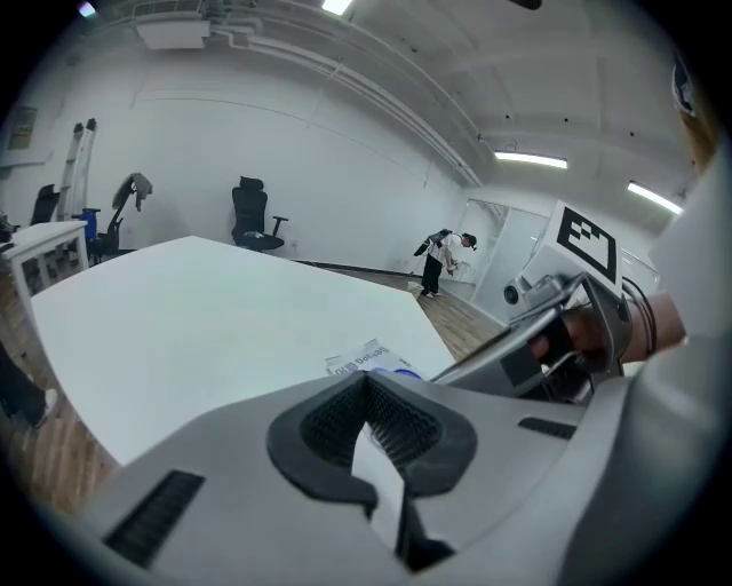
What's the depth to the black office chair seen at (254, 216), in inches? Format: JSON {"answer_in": 75.4}
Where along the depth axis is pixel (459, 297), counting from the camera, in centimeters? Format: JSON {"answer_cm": 402.4}
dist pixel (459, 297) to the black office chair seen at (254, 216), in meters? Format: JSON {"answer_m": 4.500}
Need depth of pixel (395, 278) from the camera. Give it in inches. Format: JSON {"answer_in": 150.0}
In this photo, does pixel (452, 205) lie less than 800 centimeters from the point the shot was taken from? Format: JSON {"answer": true}
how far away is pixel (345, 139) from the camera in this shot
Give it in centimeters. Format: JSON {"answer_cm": 211.4}
